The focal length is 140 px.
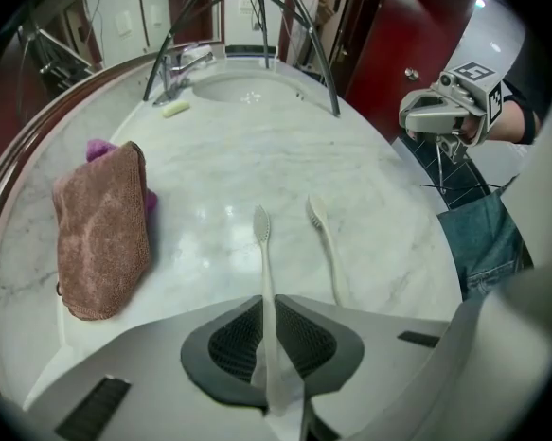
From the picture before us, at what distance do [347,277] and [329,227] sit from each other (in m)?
0.052

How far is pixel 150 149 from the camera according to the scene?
15.8 centimetres

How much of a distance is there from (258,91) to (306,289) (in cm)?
44.1

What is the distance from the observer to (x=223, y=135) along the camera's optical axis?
188 mm

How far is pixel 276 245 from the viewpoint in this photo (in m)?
0.129

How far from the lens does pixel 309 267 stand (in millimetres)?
125

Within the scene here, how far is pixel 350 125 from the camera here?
0.270m

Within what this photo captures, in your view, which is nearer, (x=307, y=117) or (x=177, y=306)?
(x=177, y=306)

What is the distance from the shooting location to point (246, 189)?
150 millimetres

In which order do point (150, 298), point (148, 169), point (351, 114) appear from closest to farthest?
1. point (150, 298)
2. point (148, 169)
3. point (351, 114)

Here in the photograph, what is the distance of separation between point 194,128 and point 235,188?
0.154 metres

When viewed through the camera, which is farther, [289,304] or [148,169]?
[148,169]

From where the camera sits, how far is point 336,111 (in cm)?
26.3

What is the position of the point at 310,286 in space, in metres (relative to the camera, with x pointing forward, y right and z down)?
(0.117, 0.030, 0.058)

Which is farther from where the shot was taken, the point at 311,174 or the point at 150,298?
the point at 311,174

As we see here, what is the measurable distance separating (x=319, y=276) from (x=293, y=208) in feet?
0.236

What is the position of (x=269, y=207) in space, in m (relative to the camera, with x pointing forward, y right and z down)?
(0.145, -0.007, -0.013)

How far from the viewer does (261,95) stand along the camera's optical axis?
0.931ft

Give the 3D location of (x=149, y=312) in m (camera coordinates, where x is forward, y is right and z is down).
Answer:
(0.082, -0.108, 0.080)

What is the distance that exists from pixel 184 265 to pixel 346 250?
0.507 ft

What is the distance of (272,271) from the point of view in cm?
11.8

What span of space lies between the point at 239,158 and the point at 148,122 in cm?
24.1

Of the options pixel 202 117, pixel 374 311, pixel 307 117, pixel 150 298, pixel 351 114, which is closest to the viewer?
pixel 150 298
